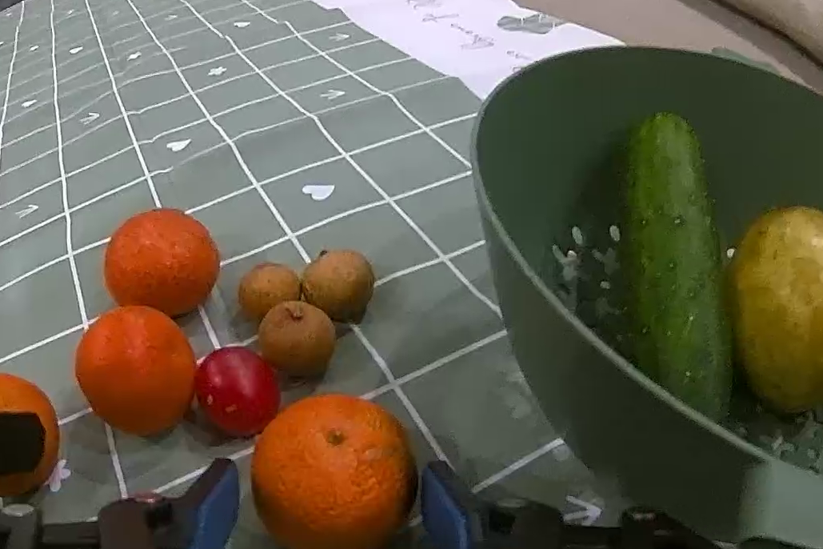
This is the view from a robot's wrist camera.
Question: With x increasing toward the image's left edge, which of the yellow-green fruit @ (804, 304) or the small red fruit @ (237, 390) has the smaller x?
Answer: the yellow-green fruit

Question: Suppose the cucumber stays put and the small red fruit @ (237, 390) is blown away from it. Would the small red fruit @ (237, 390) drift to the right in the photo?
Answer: no

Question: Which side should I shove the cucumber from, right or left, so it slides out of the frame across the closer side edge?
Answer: left

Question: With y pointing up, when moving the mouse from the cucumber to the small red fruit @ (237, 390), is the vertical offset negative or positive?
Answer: negative

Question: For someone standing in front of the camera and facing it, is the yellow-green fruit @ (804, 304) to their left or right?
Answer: left

